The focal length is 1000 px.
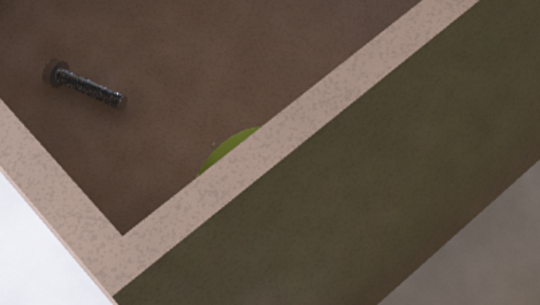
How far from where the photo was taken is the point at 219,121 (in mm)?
531

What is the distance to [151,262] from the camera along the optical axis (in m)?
0.308

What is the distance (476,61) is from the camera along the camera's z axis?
1.205 ft

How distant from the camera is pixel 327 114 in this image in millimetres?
324

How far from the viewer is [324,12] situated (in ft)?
1.824
